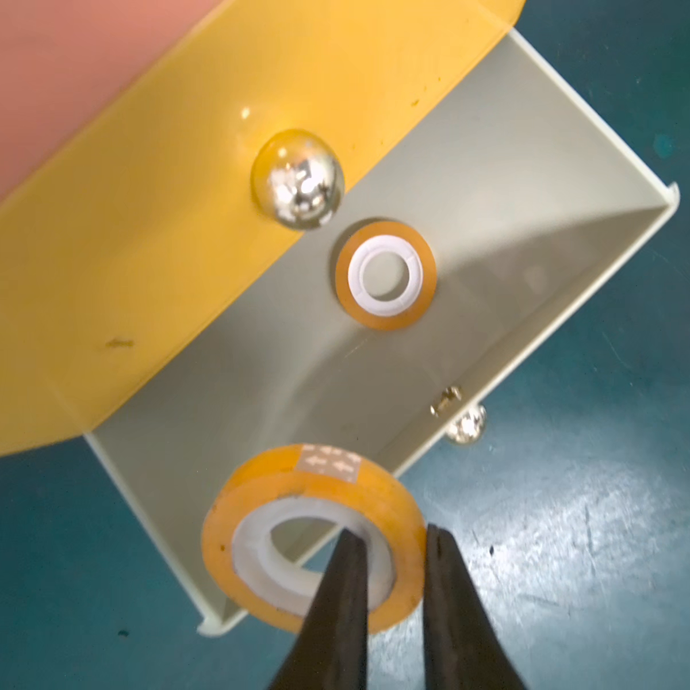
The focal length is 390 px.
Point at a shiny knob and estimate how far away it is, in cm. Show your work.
Location: (295, 171)
Edges: (275, 219), (322, 140)
Apparent size = sqrt((322 - 275)^2 + (219 - 140)^2) = 92 px
Actual size ≈ 2.1 cm
Depth = focal length * actual size / apparent size = 390 * 2.1 / 92 = 8.9 cm
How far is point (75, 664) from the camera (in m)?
0.216
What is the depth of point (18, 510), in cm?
22.4
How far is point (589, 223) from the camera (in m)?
0.158
